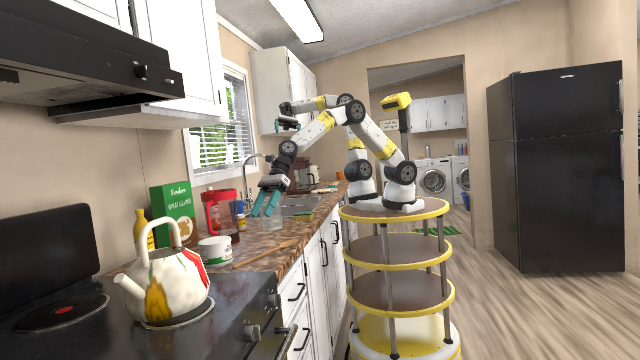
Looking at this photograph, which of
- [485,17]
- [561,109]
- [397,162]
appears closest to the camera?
[397,162]

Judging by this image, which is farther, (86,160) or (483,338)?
(483,338)

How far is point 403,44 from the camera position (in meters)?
3.410

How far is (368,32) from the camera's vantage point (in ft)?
10.397

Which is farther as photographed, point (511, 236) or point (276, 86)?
point (511, 236)

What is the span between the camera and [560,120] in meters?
2.559

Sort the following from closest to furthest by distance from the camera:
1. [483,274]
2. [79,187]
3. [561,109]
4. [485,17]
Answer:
[79,187], [561,109], [483,274], [485,17]

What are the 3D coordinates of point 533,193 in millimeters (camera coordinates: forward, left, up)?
(2653, -1713, -108)

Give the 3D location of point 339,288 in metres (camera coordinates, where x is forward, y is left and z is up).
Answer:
(2.192, -0.129, -0.719)

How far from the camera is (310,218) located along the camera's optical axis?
1666 mm

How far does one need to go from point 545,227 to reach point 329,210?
6.277 ft

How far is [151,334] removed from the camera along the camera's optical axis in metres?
0.674

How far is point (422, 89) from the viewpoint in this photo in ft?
20.635

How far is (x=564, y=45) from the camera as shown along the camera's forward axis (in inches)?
123.77

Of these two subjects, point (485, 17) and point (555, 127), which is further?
point (485, 17)

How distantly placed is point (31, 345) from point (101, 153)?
684mm

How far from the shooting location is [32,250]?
867 millimetres

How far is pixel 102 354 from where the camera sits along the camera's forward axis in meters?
0.619

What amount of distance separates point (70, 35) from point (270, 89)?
2.061 meters

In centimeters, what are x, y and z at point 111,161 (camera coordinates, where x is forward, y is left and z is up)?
(121.5, 76.6, 6.8)

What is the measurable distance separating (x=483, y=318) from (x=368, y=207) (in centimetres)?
127.7

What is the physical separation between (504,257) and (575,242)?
0.694m

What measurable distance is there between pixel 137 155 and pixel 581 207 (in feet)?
10.117
